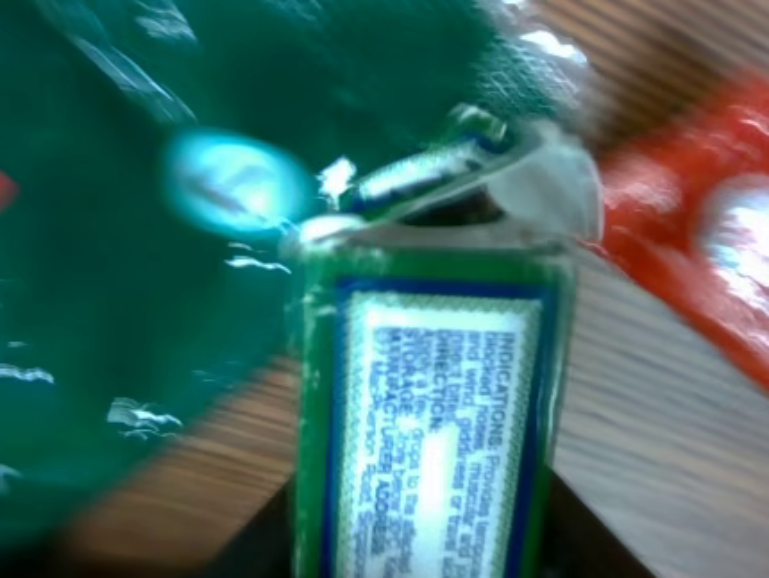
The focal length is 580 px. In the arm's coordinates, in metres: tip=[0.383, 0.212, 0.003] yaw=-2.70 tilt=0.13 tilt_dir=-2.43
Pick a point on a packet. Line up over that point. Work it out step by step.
Packet: at (737, 238)
Spot straight below the gripper: (418, 439)
Error right in the picture ≈ 0.052 m
Error up in the picture ≈ 0.037 m
Picture right, in the arm's axes = (cos(yaw), sin(yaw)) = (cos(-2.70), sin(-2.70)) = (-0.904, -0.427)
Picture up, in the arm's axes = (-sin(yaw), cos(yaw)) = (0.427, -0.904)
Move = error right × picture right + error up × picture up = 0.052 × (-0.904, -0.427) + 0.037 × (0.427, -0.904) = (-0.031, -0.056) m
Goal = tip + move = (0.383, 0.212) + (-0.031, -0.056) = (0.352, 0.156) m
Length of the move = √((-0.031)² + (-0.056)²) = 0.064 m
Lined up to begin with (within 0.02 m)? 0.064 ≥ 0.02, so no
